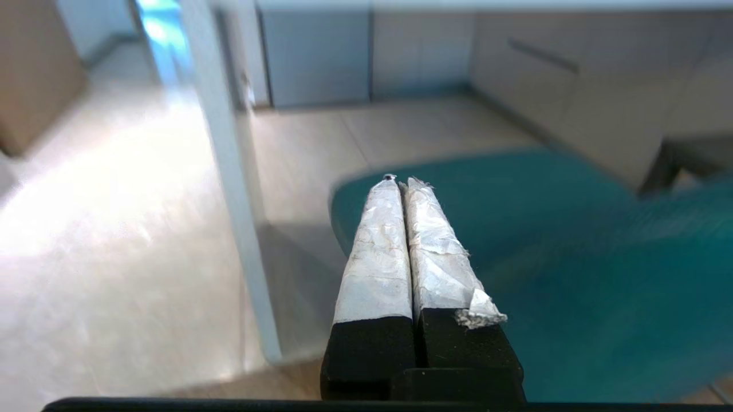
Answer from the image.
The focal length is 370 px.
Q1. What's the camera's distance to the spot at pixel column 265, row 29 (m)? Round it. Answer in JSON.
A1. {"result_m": 2.0}

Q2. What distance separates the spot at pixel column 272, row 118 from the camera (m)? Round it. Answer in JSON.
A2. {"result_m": 2.2}

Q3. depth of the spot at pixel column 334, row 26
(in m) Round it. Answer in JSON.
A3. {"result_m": 2.1}

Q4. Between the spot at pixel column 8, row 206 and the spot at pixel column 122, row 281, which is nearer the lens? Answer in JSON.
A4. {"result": "spot at pixel column 122, row 281"}

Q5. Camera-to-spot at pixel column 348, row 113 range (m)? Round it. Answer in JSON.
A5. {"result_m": 2.3}

